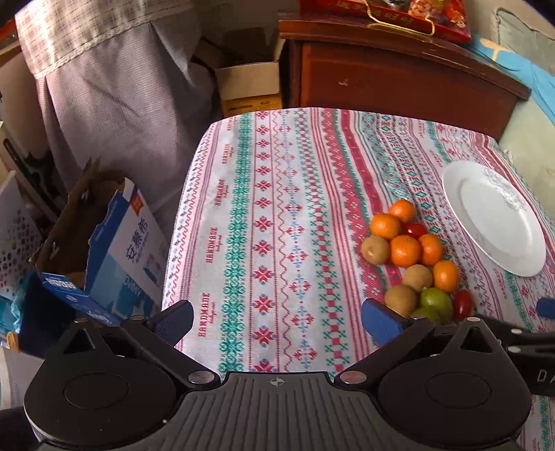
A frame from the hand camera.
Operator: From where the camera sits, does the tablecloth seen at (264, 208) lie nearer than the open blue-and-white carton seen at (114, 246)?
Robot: yes
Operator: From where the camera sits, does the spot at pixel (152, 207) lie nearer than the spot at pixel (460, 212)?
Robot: no
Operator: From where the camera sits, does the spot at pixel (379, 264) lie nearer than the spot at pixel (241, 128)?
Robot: yes
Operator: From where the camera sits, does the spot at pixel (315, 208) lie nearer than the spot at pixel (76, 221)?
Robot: yes
